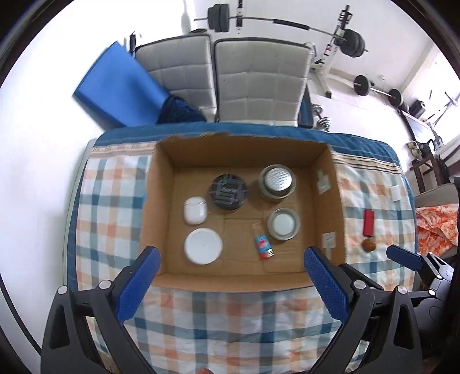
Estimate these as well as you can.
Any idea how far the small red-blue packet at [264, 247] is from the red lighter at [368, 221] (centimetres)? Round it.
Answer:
about 29 centimetres
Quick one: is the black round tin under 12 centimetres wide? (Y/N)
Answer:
Y
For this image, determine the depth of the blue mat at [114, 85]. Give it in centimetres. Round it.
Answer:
about 46 centimetres
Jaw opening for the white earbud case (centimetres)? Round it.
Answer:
about 5 centimetres
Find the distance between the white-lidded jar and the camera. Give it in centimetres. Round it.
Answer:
about 30 centimetres
